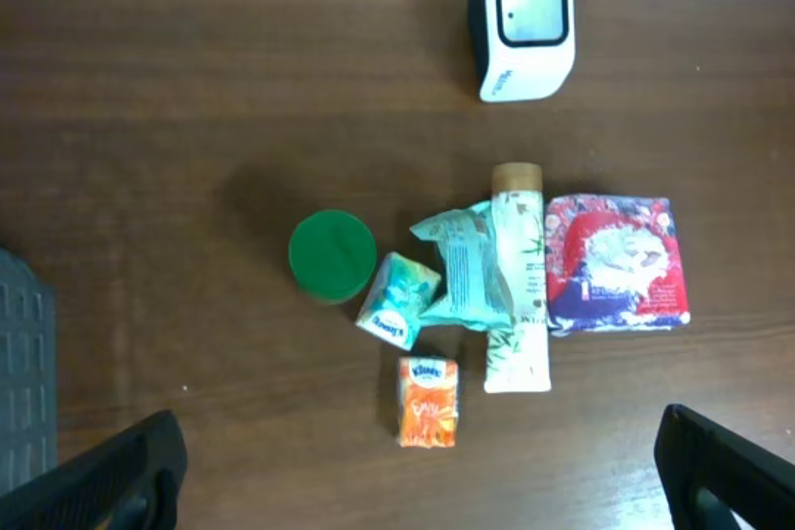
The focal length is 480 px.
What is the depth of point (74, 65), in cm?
42.6
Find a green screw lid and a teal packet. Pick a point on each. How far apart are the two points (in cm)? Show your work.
Green screw lid: pixel (331, 248), depth: about 36.2 cm
Teal packet: pixel (473, 306), depth: about 40.9 cm
Gap across the image: about 12.2 cm
Depth gap = 40.9 - 36.2 = 4.7 cm
Straight-line distance = sqrt(gap across the image^2 + depth gap^2) = sqrt(12.2^2 + 4.7^2) = 13.1 cm
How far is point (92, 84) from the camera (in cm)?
42.6
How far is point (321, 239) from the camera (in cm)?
36.2
